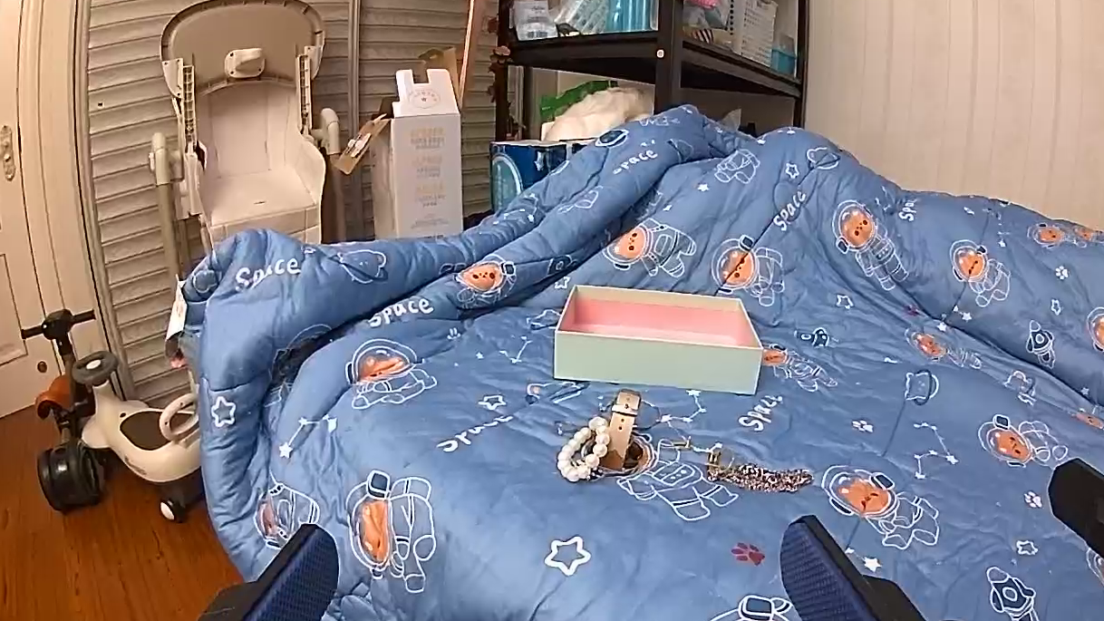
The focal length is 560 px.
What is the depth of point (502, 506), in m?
0.35
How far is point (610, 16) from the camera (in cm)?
101.1
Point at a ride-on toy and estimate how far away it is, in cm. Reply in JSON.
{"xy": [156, 443], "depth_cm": 106.5}
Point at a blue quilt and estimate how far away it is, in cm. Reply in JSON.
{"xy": [952, 349], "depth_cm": 61.7}
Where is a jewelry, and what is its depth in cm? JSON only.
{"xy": [574, 468], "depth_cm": 38.4}
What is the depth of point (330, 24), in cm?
137.7
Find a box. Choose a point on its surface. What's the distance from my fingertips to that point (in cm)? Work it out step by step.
Where the fingertips would meet: at (560, 509), depth: about 13.1 cm
Box: at (640, 349), depth: about 51.1 cm
Ahead = object depth - fingertip depth = 51.1 - 13.1 = 38.0 cm
Right of the fingertips: about 7.4 cm
Down from the fingertips: about -4.9 cm
Straight-line distance = sqrt(ahead^2 + right^2 + down^2) = sqrt(38.0^2 + 7.4^2 + (-4.9)^2) = 39.0 cm
